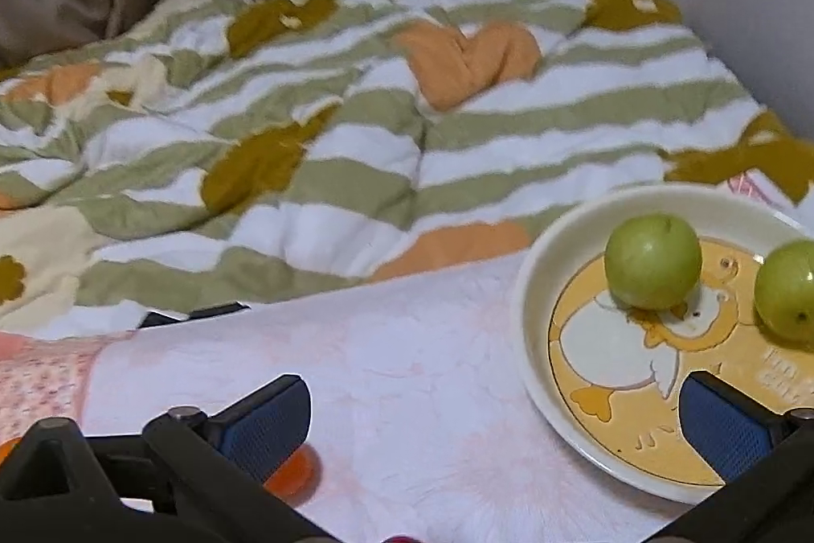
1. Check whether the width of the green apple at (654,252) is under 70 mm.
yep
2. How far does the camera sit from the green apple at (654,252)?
29.9 cm
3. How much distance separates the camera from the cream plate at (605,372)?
29.9 cm
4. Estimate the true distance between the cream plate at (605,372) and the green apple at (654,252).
6.6 cm
